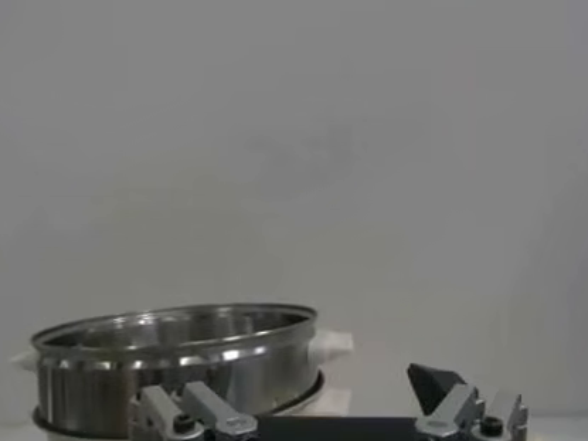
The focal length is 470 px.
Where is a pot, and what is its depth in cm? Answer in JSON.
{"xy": [240, 346], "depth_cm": 38.8}
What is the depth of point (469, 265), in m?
0.745
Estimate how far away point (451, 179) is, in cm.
74.1
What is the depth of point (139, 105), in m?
0.789
